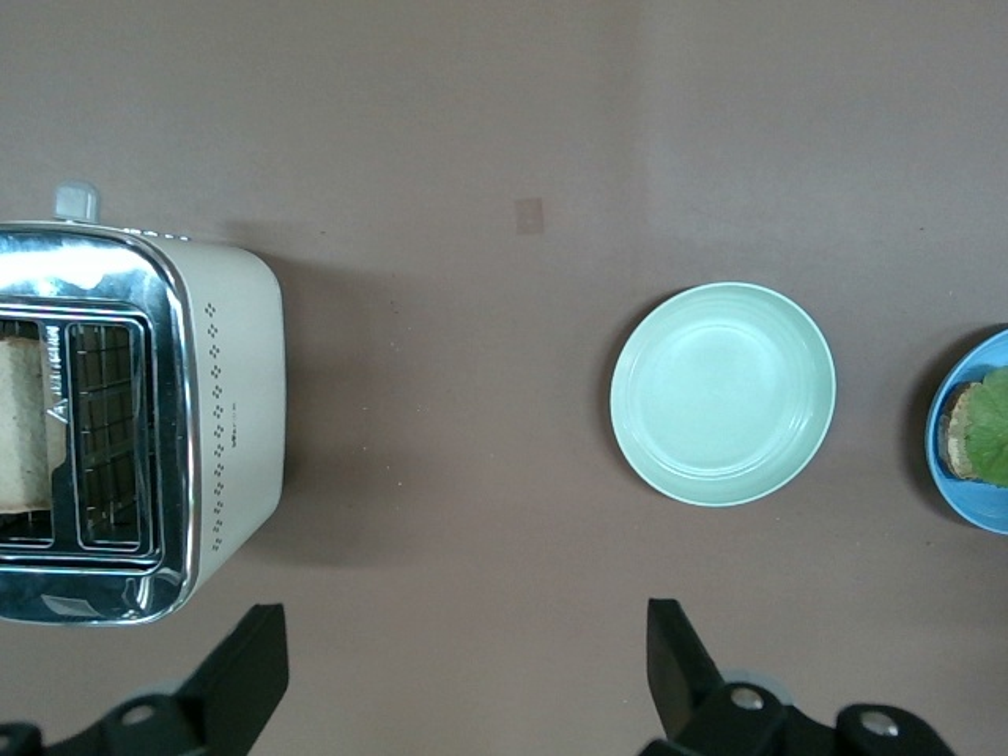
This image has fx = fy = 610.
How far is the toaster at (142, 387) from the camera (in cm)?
38.1
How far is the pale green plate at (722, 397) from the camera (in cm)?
53.9
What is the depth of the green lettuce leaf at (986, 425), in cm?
54.1
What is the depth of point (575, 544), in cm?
57.6
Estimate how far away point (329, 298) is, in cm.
53.3
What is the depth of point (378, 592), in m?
0.580
